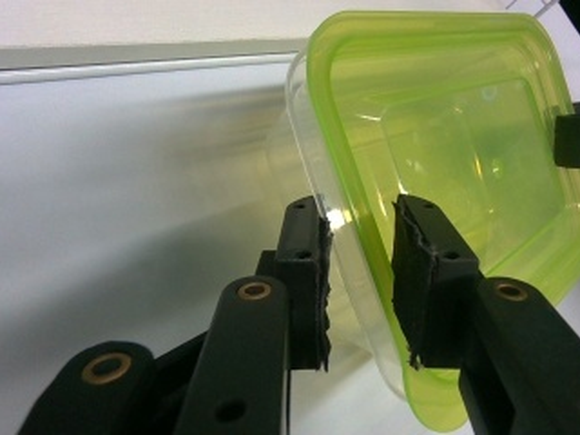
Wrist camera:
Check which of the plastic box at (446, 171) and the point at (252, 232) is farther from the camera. The plastic box at (446, 171) is deeper.
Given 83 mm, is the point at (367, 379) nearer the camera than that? No
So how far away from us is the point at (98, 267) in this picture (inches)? It's 5 in away.
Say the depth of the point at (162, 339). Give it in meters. Approximately 0.12 m.
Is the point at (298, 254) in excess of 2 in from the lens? Yes
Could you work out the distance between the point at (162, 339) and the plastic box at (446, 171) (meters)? I get 0.14 m.
